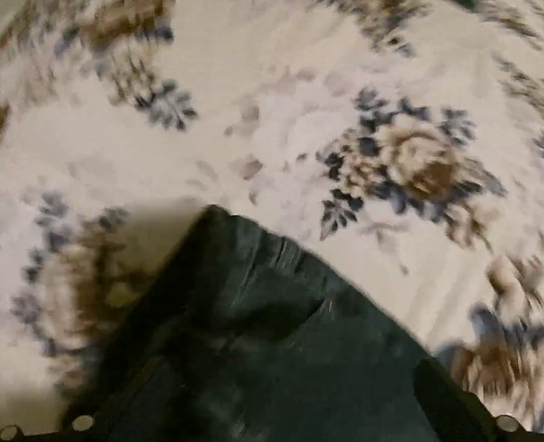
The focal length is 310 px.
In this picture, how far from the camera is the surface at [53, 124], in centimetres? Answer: roughly 33 centimetres
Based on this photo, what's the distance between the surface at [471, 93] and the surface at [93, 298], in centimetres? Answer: roughly 51 centimetres
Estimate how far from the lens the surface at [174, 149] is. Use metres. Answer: roughly 0.30 metres
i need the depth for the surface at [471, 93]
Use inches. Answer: roughly 12 inches
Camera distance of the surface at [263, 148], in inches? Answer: roughly 12 inches
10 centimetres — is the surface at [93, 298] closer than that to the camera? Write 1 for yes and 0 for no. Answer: 0
